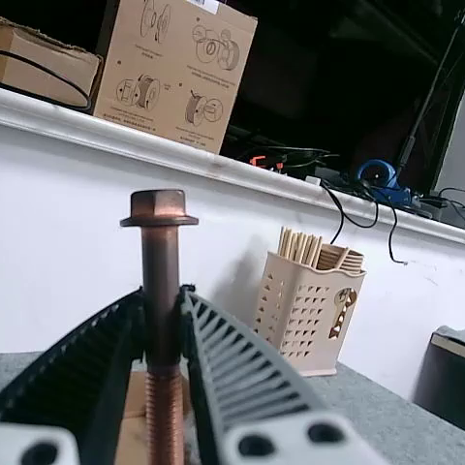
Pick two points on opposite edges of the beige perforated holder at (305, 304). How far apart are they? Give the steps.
True span ≈ 14.4 cm
Edges: (258, 304), (347, 327)
Span in pixels = √((347 - 258)² + (327 - 304)²) = 92 px
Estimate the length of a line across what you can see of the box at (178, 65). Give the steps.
True span ≈ 20.8 cm
Edges: (99, 42), (238, 83)
Span in pixels = √((238 - 99)² + (83 - 42)²) = 145 px
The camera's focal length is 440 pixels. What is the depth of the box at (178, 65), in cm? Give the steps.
Distance from the camera = focal length · true span / span in pixels = 440 · 20.8 / 145 = 63.1 cm
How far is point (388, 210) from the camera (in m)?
0.837
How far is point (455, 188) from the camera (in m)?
1.253
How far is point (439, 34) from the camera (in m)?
1.136
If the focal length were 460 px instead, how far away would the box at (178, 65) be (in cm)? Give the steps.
Distance from the camera = focal length · true span / span in pixels = 460 · 20.8 / 145 = 66.0 cm
